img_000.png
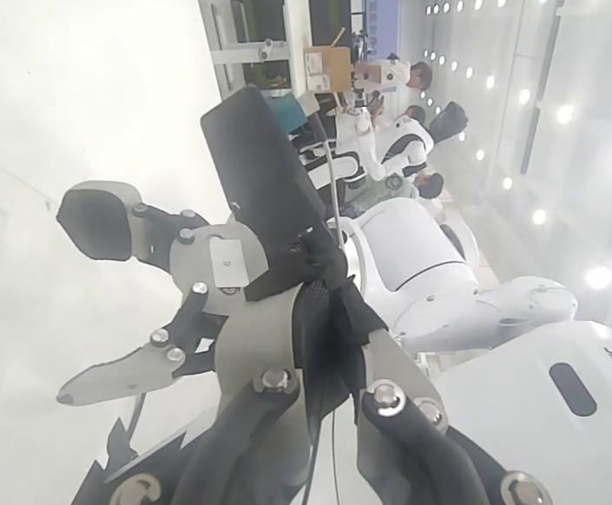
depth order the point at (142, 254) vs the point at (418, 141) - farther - The point at (418, 141)
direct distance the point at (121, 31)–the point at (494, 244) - 6135 mm
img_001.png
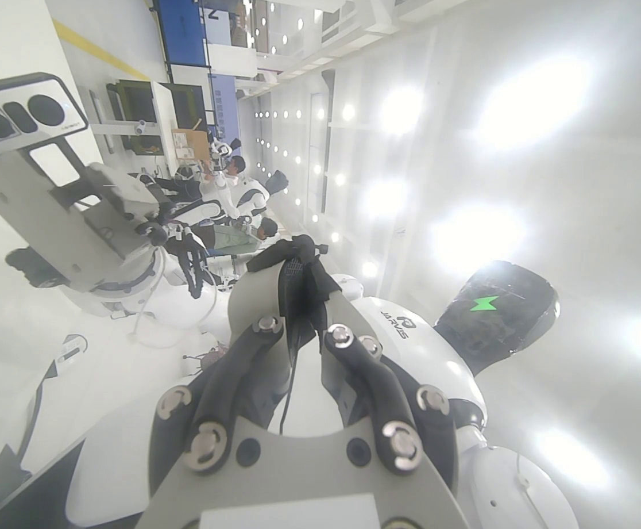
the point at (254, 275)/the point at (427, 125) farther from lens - The point at (427, 125)
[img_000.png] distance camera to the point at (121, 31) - 500 mm
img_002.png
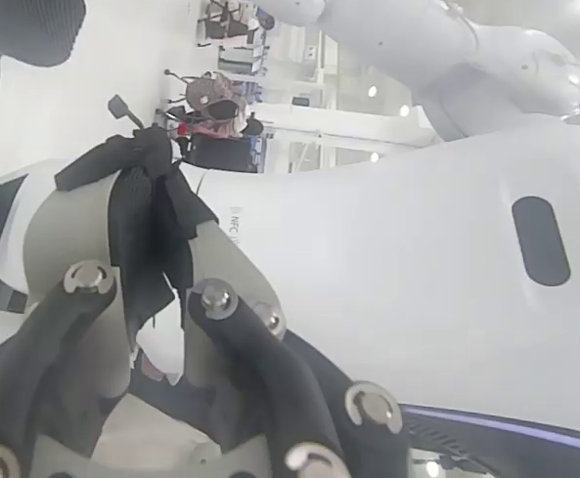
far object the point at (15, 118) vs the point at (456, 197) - The point at (15, 118)
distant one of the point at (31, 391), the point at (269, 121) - The point at (269, 121)
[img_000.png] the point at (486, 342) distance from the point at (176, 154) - 547 mm
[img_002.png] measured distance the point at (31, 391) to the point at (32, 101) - 1984 mm
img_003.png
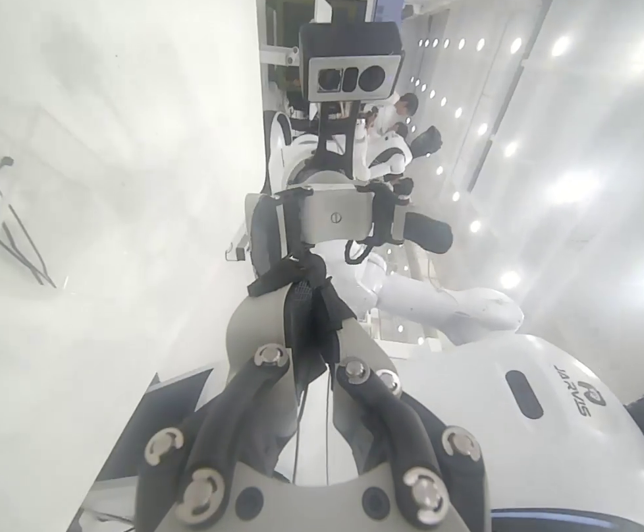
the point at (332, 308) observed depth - 117 mm
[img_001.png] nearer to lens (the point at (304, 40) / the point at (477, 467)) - The point at (477, 467)
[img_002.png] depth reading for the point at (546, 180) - 404 mm
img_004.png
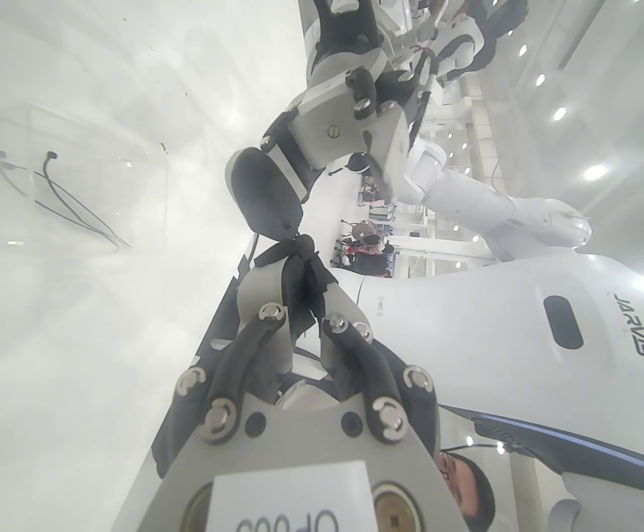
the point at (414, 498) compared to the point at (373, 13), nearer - The point at (414, 498)
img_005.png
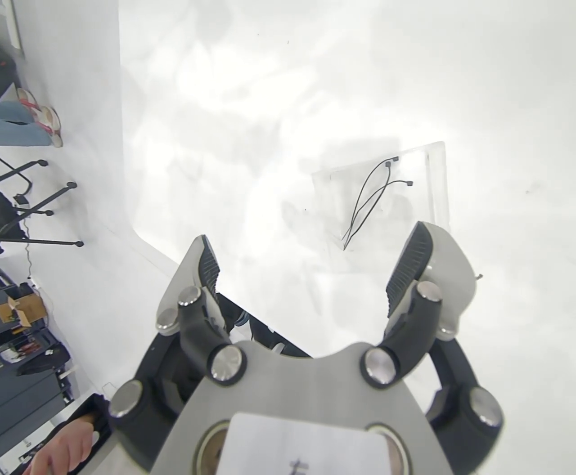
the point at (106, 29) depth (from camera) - 1168 mm
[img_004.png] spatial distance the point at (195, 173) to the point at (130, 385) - 268 mm
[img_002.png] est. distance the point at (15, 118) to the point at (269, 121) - 3376 mm
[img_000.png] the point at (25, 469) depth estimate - 298 mm
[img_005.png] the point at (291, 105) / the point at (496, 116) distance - 165 mm
